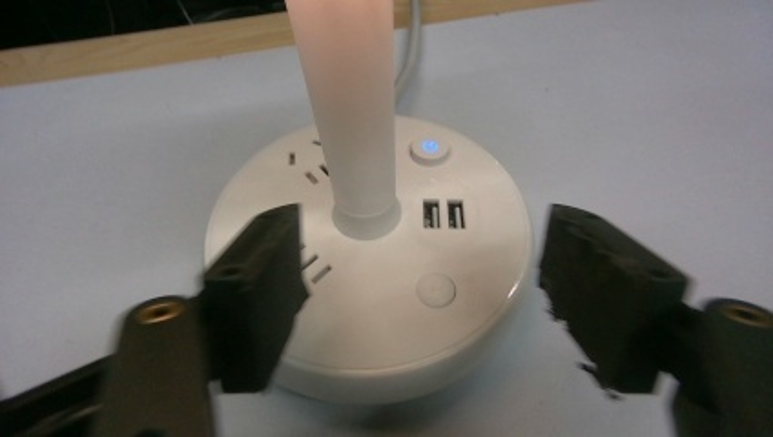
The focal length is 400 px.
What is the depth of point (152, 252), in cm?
17.1
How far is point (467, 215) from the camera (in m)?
0.142
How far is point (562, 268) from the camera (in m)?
0.090
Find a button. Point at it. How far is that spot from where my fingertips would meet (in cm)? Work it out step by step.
Where the fingertips would meet: pixel (420, 245), depth ≈ 11.4 cm
Button: pixel (436, 286), depth ≈ 12.5 cm
Ahead = object depth − fingertip depth = 12.5 − 11.4 = 1.1 cm
Right of the fingertips ≈ 0.6 cm
Down from the fingertips ≈ 1.4 cm
Total distance = √(ahead² + right² + down²) = √(1.1² + 0.6² + 1.4²) = 1.9 cm
